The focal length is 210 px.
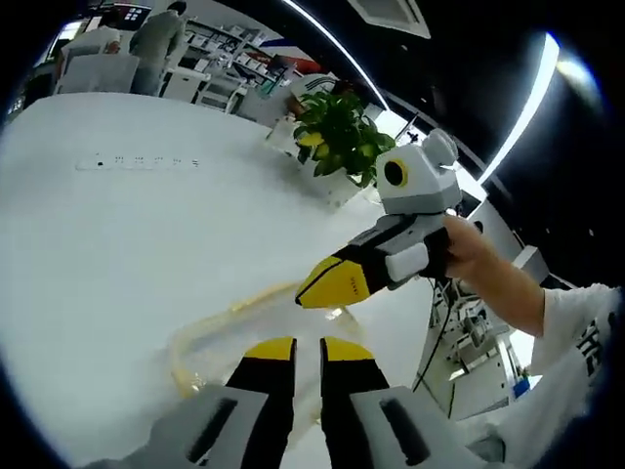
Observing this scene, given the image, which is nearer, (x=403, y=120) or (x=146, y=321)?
(x=146, y=321)

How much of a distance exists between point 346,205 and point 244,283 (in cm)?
60.4

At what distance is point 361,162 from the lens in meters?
0.538

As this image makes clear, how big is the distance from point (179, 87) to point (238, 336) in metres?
2.872

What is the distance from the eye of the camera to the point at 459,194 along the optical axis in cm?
15.0

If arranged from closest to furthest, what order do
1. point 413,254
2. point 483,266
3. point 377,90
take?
point 413,254 → point 483,266 → point 377,90

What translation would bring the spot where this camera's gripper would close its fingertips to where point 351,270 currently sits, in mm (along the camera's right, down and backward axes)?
(31, -32, -12)

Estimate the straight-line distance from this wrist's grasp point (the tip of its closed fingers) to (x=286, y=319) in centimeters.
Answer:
14.3

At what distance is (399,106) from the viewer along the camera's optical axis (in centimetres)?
436.2

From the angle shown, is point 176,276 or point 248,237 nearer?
point 176,276

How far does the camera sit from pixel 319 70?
437.6cm

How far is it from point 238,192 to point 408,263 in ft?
1.162

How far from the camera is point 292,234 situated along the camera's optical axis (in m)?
0.406

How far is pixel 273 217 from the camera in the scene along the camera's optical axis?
1.345ft

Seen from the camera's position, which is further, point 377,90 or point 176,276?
point 377,90

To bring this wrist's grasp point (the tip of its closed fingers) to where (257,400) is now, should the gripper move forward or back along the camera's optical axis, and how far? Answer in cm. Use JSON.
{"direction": "back", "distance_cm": 7.3}

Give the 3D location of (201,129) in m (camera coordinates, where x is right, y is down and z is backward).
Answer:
(-0.334, -0.350, -0.509)

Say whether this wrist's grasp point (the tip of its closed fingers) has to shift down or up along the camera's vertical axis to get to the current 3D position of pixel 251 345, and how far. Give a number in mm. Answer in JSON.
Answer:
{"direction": "down", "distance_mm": 62}

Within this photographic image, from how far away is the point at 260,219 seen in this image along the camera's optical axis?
0.377m

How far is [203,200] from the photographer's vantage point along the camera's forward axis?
31.1 centimetres

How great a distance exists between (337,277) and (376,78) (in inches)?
235.33

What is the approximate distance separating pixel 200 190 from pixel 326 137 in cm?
34.9

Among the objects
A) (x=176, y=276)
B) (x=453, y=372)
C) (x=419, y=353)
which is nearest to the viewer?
(x=176, y=276)

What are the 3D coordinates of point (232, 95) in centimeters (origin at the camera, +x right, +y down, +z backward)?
(-106.7, -205.1, -220.7)

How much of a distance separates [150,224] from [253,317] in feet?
0.598

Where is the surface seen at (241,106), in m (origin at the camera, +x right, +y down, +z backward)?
(-0.991, -1.982, -2.445)

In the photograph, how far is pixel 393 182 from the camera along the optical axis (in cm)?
17.5
